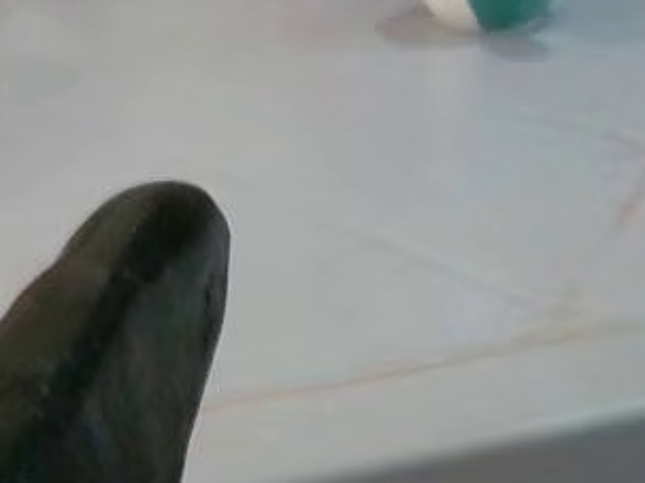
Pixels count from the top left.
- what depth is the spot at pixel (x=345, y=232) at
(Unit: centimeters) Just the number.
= 30.5
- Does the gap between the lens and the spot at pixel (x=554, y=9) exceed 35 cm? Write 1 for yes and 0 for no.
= 1
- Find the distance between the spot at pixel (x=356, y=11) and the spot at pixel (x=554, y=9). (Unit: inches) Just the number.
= 4.7
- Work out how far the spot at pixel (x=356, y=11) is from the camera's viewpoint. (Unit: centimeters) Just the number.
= 51.3
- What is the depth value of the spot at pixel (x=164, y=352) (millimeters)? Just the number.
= 85
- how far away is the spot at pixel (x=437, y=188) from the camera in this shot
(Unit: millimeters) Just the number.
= 322
